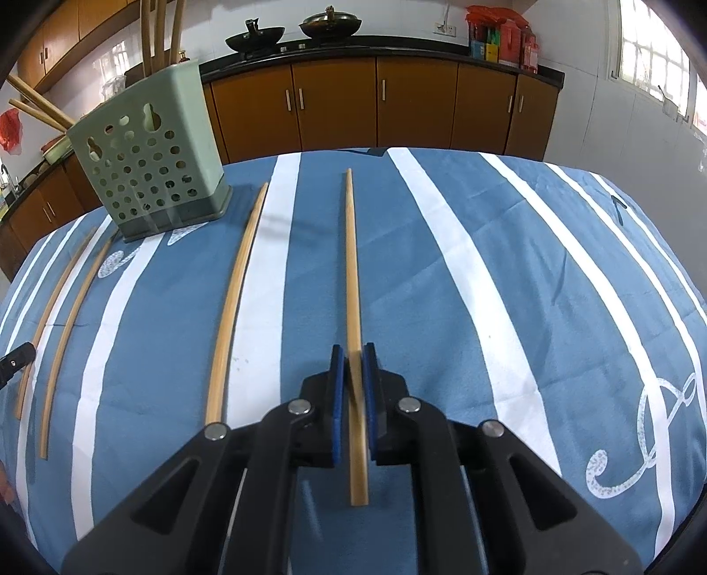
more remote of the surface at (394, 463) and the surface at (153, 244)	the surface at (153, 244)
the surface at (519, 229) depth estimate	19.5 centimetres
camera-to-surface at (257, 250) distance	18.5 centimetres
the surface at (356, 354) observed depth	12.9 centimetres
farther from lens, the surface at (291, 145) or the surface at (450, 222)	the surface at (291, 145)
